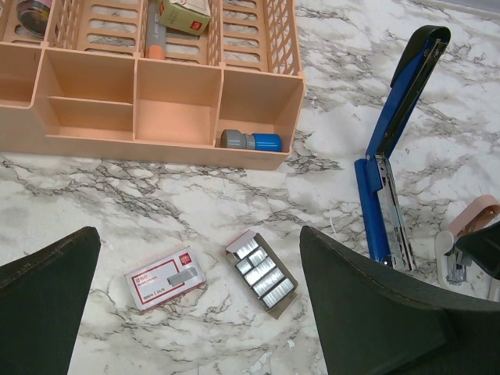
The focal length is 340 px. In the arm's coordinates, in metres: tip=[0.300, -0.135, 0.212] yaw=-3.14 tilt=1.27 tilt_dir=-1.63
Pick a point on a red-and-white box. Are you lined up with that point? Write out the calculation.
Red-and-white box: pixel (159, 281)
Spot straight below the gripper: (169, 284)
Error right in the image ≈ -0.008 m
Error up in the image ≈ 0.003 m
Image right, in the arm's axes = (cos(yaw), sin(yaw)) = (cos(-3.14), sin(-3.14)) = (-1.000, -0.002)
Image up, in the arm's axes = (-sin(yaw), cos(yaw)) = (0.002, -1.000)
Move = error right * image right + error up * image up = -0.008 * (-1.000, -0.002) + 0.003 * (0.002, -1.000) = (0.008, -0.003) m
Goal = tip + move = (0.300, -0.135) + (0.008, -0.003) = (0.308, -0.138) m
Distance to move = sqrt(0.008^2 + (-0.003)^2) = 0.009 m
Lined up (within 0.02 m)? 0.009 < 0.02, so yes
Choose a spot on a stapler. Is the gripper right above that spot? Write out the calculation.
Stapler: pixel (390, 248)
Spot straight below the gripper: (169, 284)
Error right in the image ≈ 0.238 m
Error up in the image ≈ 0.042 m
Image right, in the arm's axes = (cos(yaw), sin(yaw)) = (cos(-3.14), sin(-3.14)) = (-1.000, -0.002)
Image up, in the arm's axes = (-sin(yaw), cos(yaw)) = (0.002, -1.000)
Move = error right * image right + error up * image up = 0.238 * (-1.000, -0.002) + 0.042 * (0.002, -1.000) = (-0.238, -0.042) m
Goal = tip + move = (0.300, -0.135) + (-0.238, -0.042) = (0.062, -0.177) m
Distance to move = sqrt((-0.238)^2 + (-0.042)^2) = 0.242 m
Lined up (within 0.02 m)? 0.242 >= 0.02, so no
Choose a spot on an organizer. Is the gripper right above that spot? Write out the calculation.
Organizer: pixel (22, 108)
Spot straight below the gripper: (169, 284)
Error right in the image ≈ -0.131 m
Error up in the image ≈ 0.129 m
Image right, in the arm's axes = (cos(yaw), sin(yaw)) = (cos(-3.14), sin(-3.14)) = (-1.000, -0.002)
Image up, in the arm's axes = (-sin(yaw), cos(yaw)) = (0.002, -1.000)
Move = error right * image right + error up * image up = -0.131 * (-1.000, -0.002) + 0.129 * (0.002, -1.000) = (0.131, -0.129) m
Goal = tip + move = (0.300, -0.135) + (0.131, -0.129) = (0.431, -0.264) m
Distance to move = sqrt(0.131^2 + (-0.129)^2) = 0.184 m
Lined up (within 0.02 m)? 0.184 >= 0.02, so no
